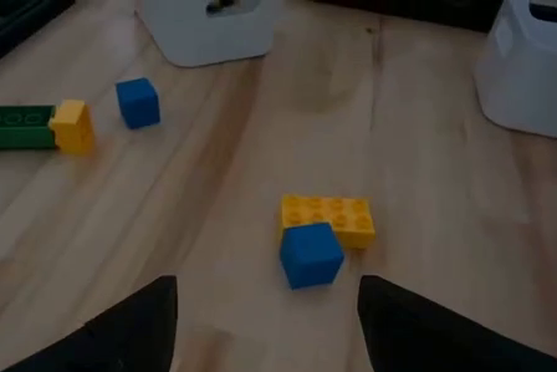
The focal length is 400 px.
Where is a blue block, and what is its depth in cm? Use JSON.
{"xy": [312, 255], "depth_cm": 24.7}
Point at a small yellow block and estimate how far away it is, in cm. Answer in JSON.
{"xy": [69, 123], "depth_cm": 31.0}
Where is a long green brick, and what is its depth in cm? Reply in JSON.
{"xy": [5, 126], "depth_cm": 32.3}
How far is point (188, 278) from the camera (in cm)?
26.6
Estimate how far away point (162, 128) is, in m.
0.363
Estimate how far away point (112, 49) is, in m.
0.446
